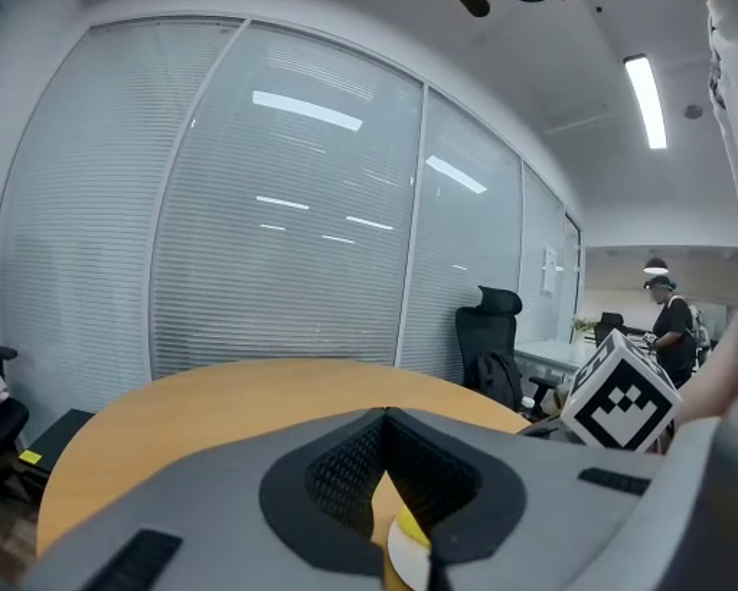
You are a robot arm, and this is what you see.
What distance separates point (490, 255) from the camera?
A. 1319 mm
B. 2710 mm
A.
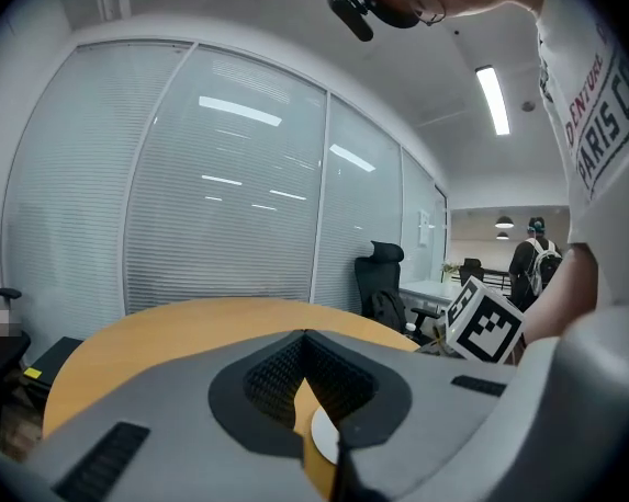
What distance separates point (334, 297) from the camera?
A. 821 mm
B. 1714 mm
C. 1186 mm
C.
